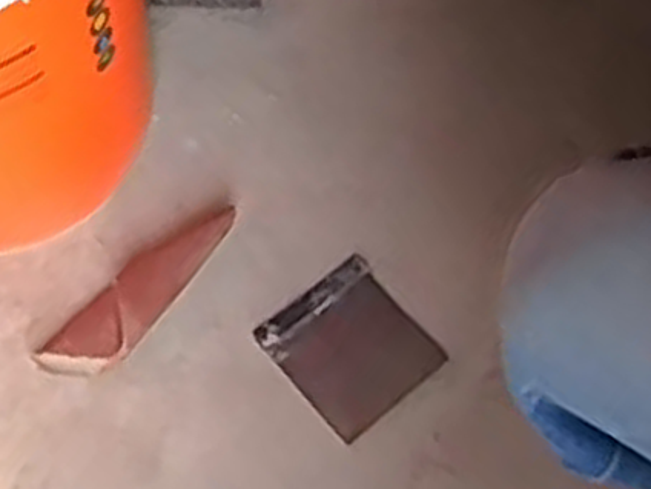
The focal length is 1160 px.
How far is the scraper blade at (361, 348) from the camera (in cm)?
85.1
